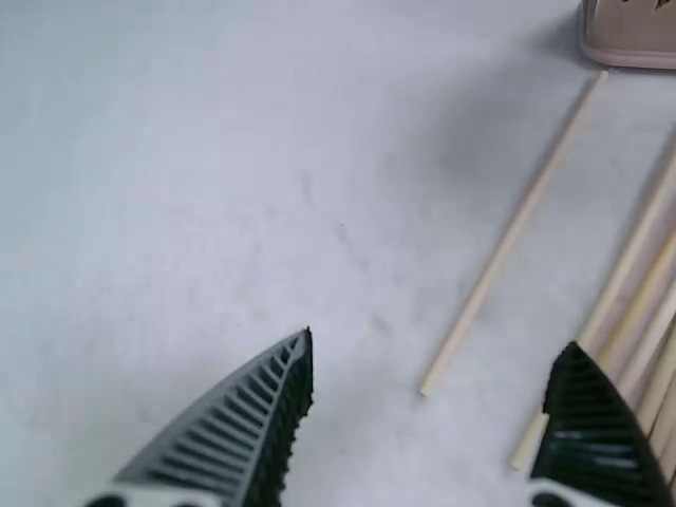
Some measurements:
Give the depth of pixel (656, 61) relative to the camera. In centimeters, please. Digits only.
Answer: 24.7
Pixel (241, 276) nearer to the lens than pixel (343, 487)? Write 1 for yes and 0 for no.
Answer: 0
So which is further, pixel (457, 123) or pixel (489, 232)?
Answer: pixel (457, 123)
What's the range from the camera to pixel (659, 117)? In centimeters, please. Digits only.
Answer: 23.3
At what distance from the camera does pixel (418, 205) appear? In centimeters, please. Digits only.
Answer: 24.0
Give me the direct distance from pixel (489, 232) to pixel (457, 123). In centimeters, please. Digits only.
Answer: 7.2
